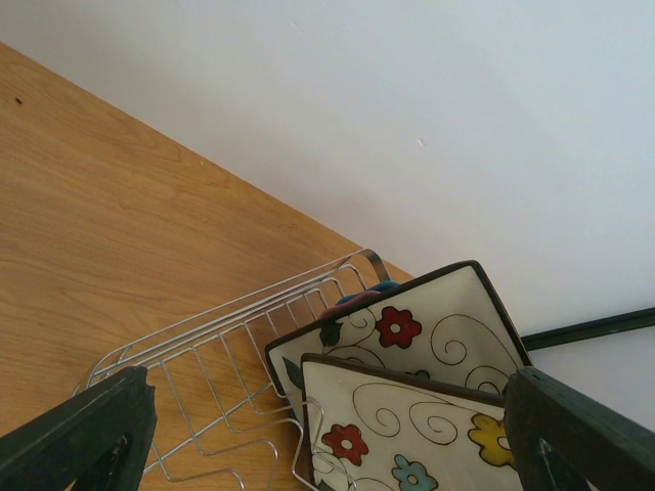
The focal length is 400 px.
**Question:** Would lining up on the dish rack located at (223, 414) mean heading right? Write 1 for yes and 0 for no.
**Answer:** 0

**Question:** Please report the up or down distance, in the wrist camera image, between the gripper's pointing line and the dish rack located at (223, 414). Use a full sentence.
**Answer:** To line the gripper up with the dish rack located at (223, 414) in its own frame, it must move 21.5 cm down.

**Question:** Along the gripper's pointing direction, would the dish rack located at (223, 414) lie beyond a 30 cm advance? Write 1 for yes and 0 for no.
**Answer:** 0

